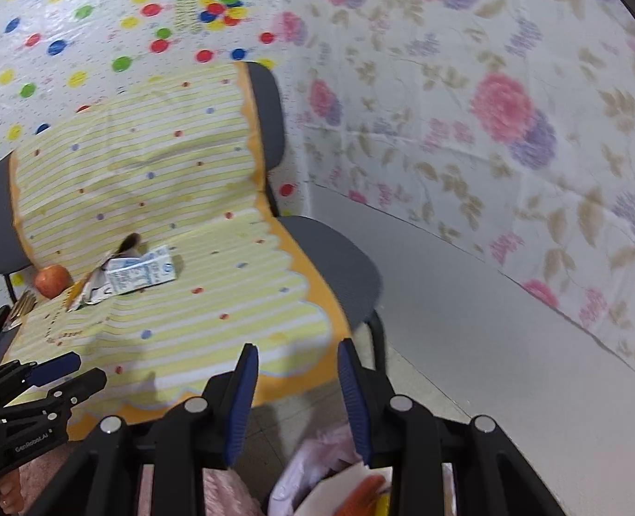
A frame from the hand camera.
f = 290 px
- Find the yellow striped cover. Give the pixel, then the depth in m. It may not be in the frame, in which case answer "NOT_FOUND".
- (213, 312), 0.32 meters
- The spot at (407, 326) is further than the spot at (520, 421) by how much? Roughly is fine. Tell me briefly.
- Something like 0.29 meters.
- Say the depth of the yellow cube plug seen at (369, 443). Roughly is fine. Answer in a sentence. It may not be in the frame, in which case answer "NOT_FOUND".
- NOT_FOUND
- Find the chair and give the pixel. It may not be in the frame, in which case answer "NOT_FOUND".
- (343, 266)
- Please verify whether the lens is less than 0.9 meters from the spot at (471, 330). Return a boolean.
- true
